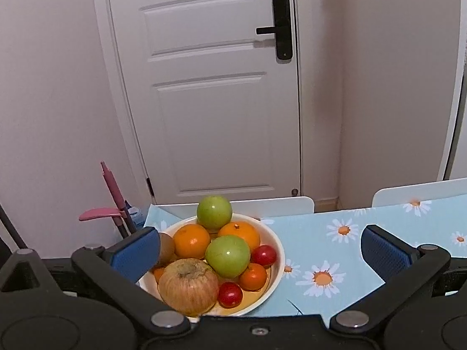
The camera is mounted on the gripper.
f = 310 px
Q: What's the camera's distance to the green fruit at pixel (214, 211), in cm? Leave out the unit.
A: 45
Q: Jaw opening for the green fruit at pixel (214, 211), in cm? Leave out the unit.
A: 5
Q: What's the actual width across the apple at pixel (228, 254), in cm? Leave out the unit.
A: 5
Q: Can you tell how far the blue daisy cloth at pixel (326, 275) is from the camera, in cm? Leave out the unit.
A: 42
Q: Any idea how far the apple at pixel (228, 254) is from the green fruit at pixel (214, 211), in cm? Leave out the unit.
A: 9
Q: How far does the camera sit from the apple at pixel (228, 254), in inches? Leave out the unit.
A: 14
